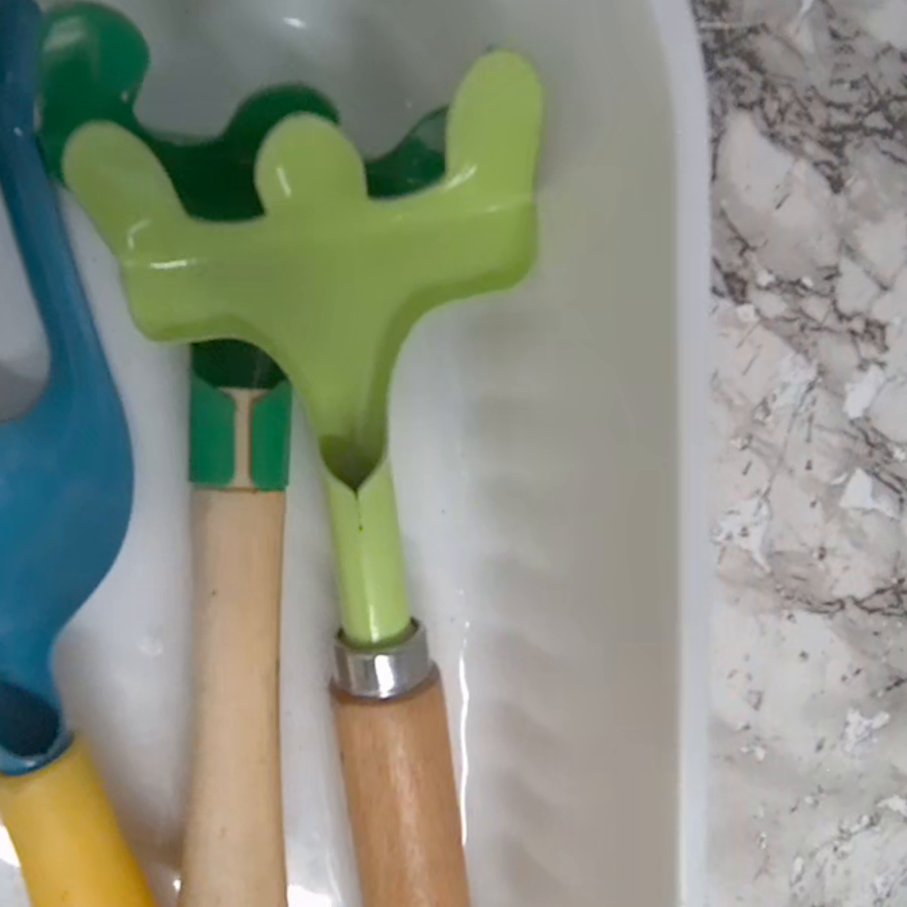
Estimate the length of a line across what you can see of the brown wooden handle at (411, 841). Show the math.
Physical size ≈ 2.2 cm
Edges: (353, 849), (461, 835)
Apparent size = sqrt((461 - 353)^2 + (849 - 835)^2) = 109 px
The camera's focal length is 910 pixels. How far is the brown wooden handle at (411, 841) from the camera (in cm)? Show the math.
Depth = focal length * physical size / apparent size = 910 * 2.2 / 109 = 18.4 cm
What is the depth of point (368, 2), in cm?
17.2
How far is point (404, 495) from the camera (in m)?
0.193
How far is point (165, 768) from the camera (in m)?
0.189
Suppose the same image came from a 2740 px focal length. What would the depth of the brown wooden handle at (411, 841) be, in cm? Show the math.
Depth = focal length * physical size / apparent size = 2740 * 2.2 / 109 = 55.3 cm
